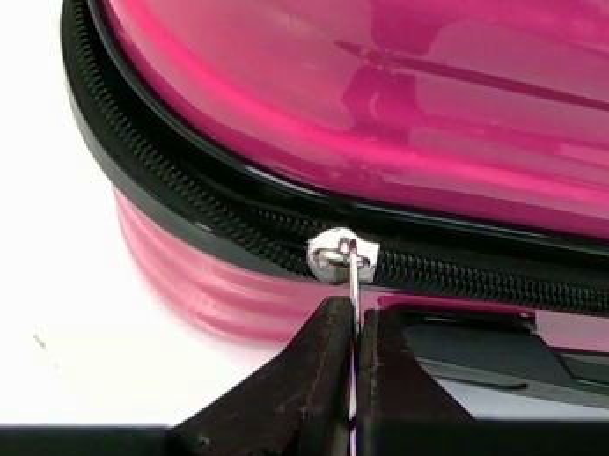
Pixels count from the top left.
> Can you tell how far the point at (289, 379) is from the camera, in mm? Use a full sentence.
The distance between the lens and the point at (289, 379) is 100 mm.
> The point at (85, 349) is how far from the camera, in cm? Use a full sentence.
Measured from the camera, the point at (85, 349) is 24.7 cm away.
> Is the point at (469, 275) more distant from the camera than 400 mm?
Nope.
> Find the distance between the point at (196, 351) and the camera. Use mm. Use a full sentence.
The distance from the camera to the point at (196, 351) is 253 mm.
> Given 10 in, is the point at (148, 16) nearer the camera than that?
Yep.
